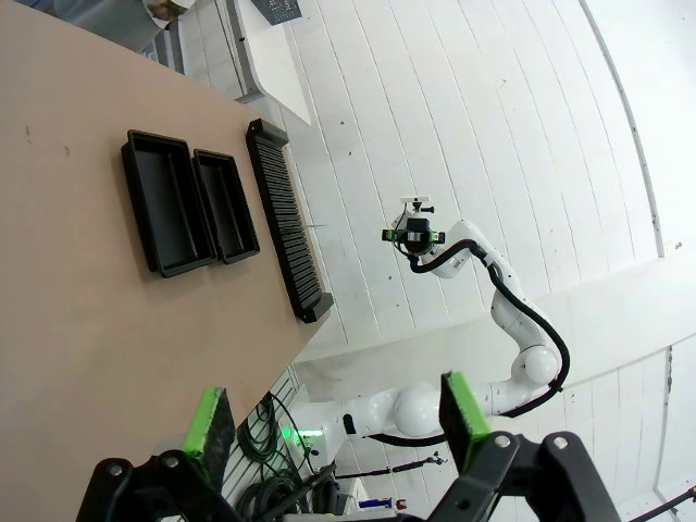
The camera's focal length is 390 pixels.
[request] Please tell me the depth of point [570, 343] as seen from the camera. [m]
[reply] 1.79
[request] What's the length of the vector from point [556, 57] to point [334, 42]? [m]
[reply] 1.24
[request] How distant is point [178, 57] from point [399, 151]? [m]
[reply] 1.56
